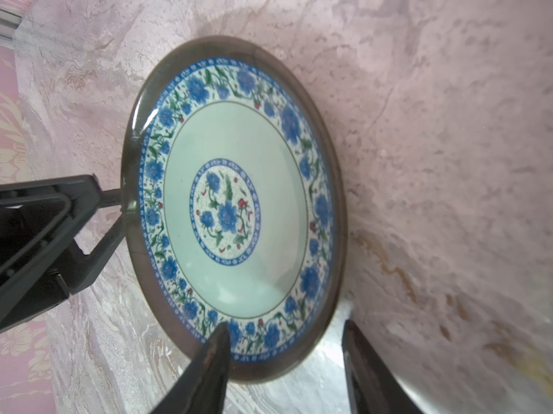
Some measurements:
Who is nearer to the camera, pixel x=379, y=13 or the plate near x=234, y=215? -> Of the two, pixel x=379, y=13 and the plate near x=234, y=215, the one nearest the camera is pixel x=379, y=13.
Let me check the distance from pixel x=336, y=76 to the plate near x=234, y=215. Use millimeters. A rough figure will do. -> Straight-line distance, pixel x=336, y=76 to the plate near x=234, y=215: 76 millimeters.
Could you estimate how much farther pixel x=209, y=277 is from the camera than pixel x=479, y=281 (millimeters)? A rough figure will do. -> How much farther pixel x=209, y=277 is than pixel x=479, y=281 from the camera: 69 millimeters.
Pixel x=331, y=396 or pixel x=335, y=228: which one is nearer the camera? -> Between pixel x=331, y=396 and pixel x=335, y=228, the one closer to the camera is pixel x=335, y=228.
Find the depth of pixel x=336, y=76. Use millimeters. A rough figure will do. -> Looking through the camera, pixel x=336, y=76 is about 88 millimeters away.
